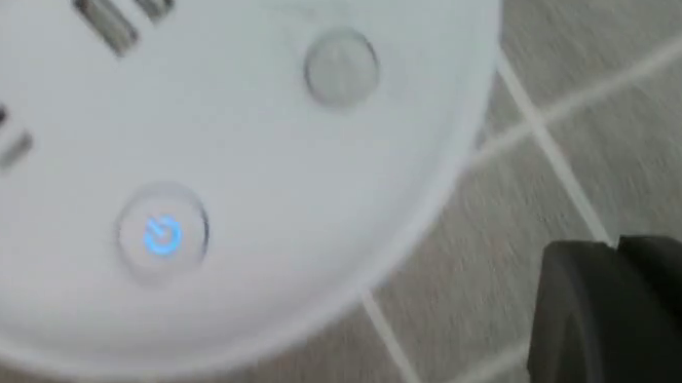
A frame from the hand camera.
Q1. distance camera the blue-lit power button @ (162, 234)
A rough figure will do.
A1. The blue-lit power button @ (162, 234) sits about 6 inches away.

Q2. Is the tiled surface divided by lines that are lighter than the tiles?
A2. Yes, the lines between the tiles are lighter.

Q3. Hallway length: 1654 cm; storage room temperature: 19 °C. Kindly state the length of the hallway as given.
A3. The length of the hallway is given as 1654 cm.

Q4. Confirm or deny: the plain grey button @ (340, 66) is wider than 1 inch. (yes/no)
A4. no

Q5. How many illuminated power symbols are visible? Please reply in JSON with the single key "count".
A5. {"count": 1}

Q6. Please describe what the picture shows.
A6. The picture shows a somewhat blurred view of a white, rounded device with circular buttons and small slots on a grey tiled surface, with a dark object at the lower right edge.

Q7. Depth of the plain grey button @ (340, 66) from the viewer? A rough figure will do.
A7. It's roughly 6 inches from the lens.

